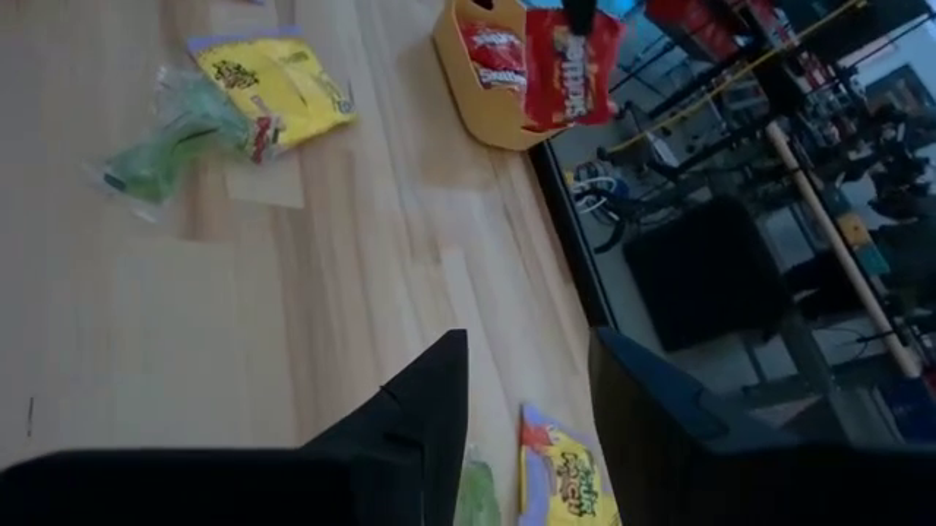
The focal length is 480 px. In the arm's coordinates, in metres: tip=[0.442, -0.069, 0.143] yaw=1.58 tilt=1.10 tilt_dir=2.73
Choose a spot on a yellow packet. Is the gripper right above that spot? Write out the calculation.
Yellow packet: at (261, 66)
Going straight down, the gripper lands at: (277, 458)
Offset right in the image ≈ -0.066 m
Offset up in the image ≈ 0.212 m
Image right, in the arm's axes = (cos(yaw), sin(yaw)) = (cos(1.58), sin(1.58)) = (-0.009, 1.000)
Image up, in the arm's axes = (-sin(yaw), cos(yaw)) = (-1.000, -0.009)
Move = offset right × image right + offset up × image up = -0.066 × (-0.009, 1.000) + 0.212 × (-1.000, -0.009) = (-0.211, -0.068) m
New position = tip + move = (0.442, -0.069) + (-0.211, -0.068) = (0.231, -0.137) m
Length of the move = √((-0.211)² + (-0.068)²) = 0.222 m
Lined up (within 0.02 m)? 0.222 ≥ 0.02, so no
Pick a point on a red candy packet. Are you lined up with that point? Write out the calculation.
Red candy packet: at (571, 60)
Going straight down, the gripper lands at: (277, 458)
Offset right in the image ≈ 0.098 m
Offset up in the image ≈ 0.250 m
Image right, in the arm's axes = (cos(yaw), sin(yaw)) = (cos(1.58), sin(1.58)) = (-0.009, 1.000)
Image up, in the arm's axes = (-sin(yaw), cos(yaw)) = (-1.000, -0.009)
Move = offset right × image right + offset up × image up = 0.098 × (-0.009, 1.000) + 0.250 × (-1.000, -0.009) = (-0.251, 0.096) m
New position = tip + move = (0.442, -0.069) + (-0.251, 0.096) = (0.191, 0.027) m
Length of the move = √((-0.251)² + 0.096²) = 0.269 m
Lined up (within 0.02 m)? 0.269 ≥ 0.02, so no
